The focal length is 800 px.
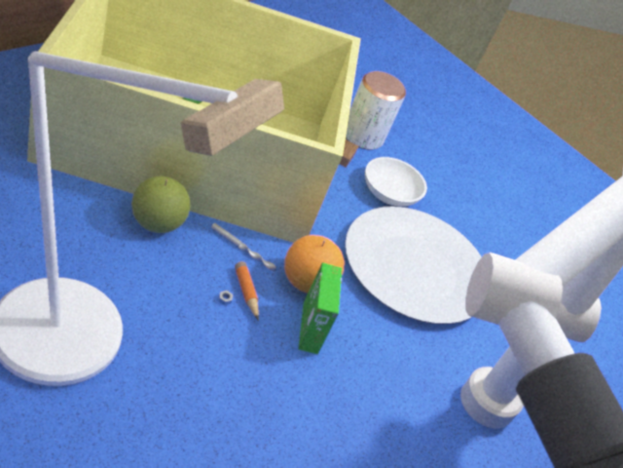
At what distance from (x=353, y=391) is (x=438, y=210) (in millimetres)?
404

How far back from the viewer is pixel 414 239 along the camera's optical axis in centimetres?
119.9

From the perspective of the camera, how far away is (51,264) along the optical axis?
832mm

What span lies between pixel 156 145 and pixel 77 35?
0.212 m

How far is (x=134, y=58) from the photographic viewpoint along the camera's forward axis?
50.72 inches

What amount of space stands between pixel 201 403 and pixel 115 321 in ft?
0.456

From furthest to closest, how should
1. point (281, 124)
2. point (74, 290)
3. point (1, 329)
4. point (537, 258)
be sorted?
point (281, 124) → point (74, 290) → point (1, 329) → point (537, 258)

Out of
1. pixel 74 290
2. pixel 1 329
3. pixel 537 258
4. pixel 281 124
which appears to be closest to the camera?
pixel 537 258

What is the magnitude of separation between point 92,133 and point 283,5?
676 millimetres

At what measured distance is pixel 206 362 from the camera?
3.088 feet

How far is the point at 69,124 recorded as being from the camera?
103.0 cm

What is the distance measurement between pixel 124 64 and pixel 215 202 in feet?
1.158

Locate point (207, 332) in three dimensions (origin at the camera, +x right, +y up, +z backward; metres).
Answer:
(-0.127, -0.121, -0.971)

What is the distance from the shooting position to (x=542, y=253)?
2.210 ft

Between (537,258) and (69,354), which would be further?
(69,354)

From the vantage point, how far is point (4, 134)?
1.105 metres

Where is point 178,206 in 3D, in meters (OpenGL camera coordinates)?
(-0.171, 0.036, -1.024)

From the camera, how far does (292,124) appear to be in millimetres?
1312

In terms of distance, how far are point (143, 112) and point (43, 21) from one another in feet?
1.359

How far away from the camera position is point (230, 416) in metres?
0.899

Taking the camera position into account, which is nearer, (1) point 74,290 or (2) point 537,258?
(2) point 537,258

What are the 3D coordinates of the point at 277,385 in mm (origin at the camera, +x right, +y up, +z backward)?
(-40, -180, -948)
